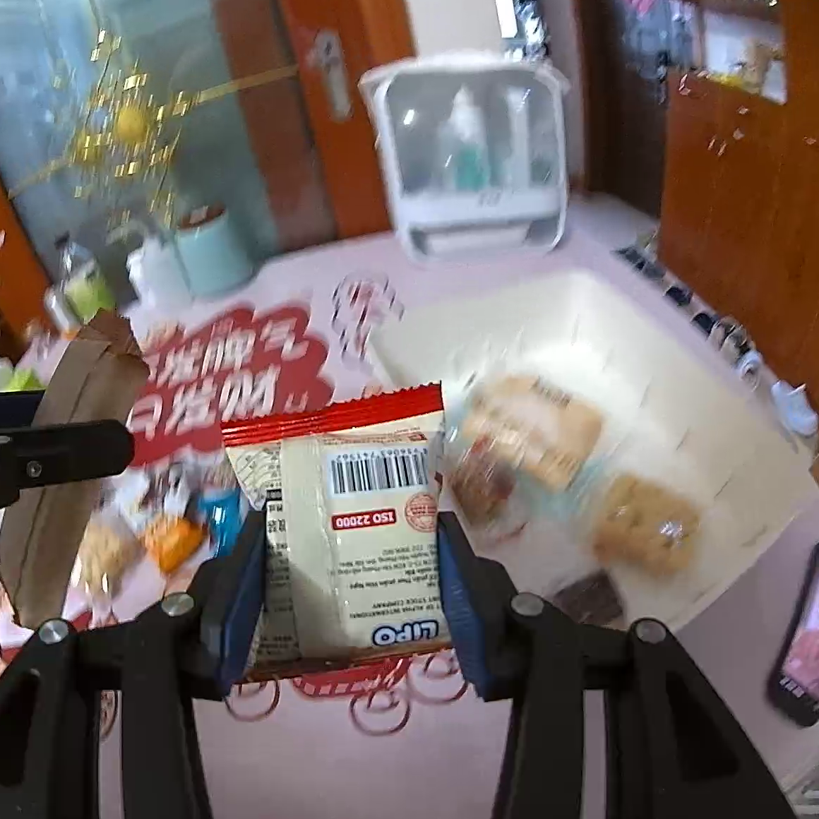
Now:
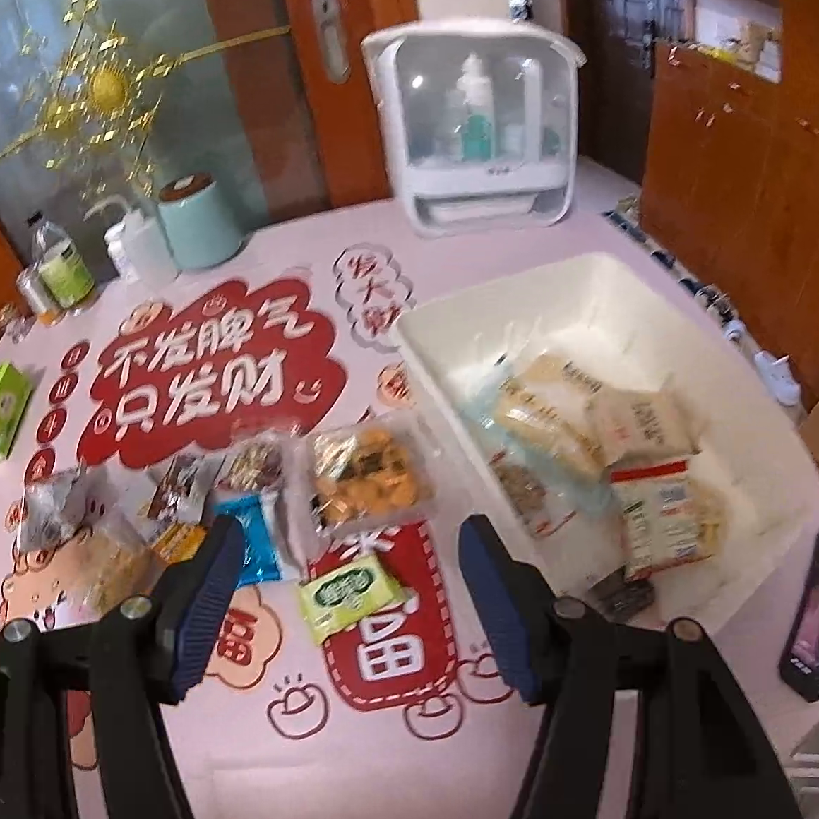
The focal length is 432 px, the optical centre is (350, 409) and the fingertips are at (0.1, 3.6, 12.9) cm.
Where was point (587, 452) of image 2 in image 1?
[552, 462]
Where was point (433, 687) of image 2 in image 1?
[382, 680]
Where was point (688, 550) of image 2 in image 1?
[659, 557]
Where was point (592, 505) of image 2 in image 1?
[557, 511]
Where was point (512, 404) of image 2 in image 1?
[478, 416]
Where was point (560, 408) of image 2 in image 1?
[526, 419]
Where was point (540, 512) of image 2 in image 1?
[503, 515]
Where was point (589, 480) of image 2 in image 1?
[555, 487]
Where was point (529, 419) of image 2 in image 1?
[494, 430]
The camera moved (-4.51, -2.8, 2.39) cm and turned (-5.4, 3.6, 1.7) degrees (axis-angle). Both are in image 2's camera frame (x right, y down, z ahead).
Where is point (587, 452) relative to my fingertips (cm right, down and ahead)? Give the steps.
In image 1: (552, 462)
Lens distortion: too large to triangulate
Estimated depth ~ 29.4 cm
Right of the camera ~ 18.1 cm
Down from the camera ~ 3.4 cm
From the fingertips = (right, down, depth) - fingertips = (18.1, 3.4, 29.4) - (0.1, 3.6, 12.9) = (18.0, -0.2, 16.5) cm
Between the fingers? no
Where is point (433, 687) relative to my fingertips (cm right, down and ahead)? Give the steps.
In image 1: (382, 680)
Lens distortion: too large to triangulate
Estimated depth ~ 24.5 cm
Right of the camera ~ 5.6 cm
Down from the camera ~ 18.8 cm
From the fingertips = (right, down, depth) - fingertips = (5.6, 18.8, 24.5) - (0.1, 3.6, 12.9) = (5.5, 15.2, 11.6) cm
Between the fingers? no
